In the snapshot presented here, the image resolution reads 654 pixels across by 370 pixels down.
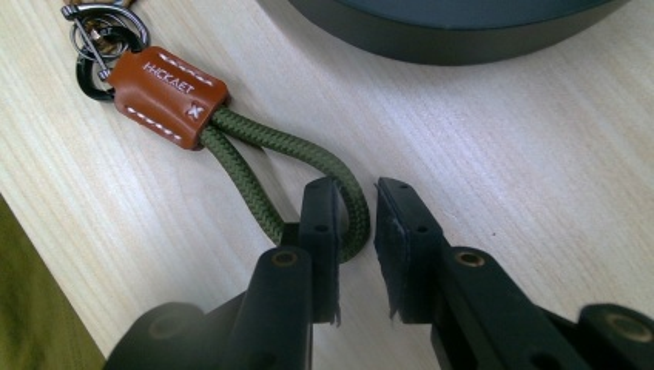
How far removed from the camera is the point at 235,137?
0.12m

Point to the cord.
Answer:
(255, 154)

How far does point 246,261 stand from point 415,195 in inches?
2.63

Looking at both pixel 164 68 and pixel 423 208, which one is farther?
pixel 164 68

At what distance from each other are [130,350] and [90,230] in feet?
0.32

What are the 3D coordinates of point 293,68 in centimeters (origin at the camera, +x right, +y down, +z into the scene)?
(-1.1, -4.0, 11.7)

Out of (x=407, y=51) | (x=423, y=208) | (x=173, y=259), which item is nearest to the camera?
(x=423, y=208)

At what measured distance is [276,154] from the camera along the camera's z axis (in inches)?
4.73

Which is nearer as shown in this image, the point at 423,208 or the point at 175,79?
the point at 423,208

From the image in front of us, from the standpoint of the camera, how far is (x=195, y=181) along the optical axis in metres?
0.12

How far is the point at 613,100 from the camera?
0.10 meters

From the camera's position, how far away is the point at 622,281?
0.11 metres

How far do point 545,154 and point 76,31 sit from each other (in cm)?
17.3

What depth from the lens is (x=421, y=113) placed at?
112 millimetres

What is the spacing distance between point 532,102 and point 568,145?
1.8 cm

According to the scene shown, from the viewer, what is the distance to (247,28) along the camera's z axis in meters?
0.12

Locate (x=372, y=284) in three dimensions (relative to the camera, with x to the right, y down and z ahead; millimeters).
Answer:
(16, 34, 115)

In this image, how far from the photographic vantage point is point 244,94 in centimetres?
12.0
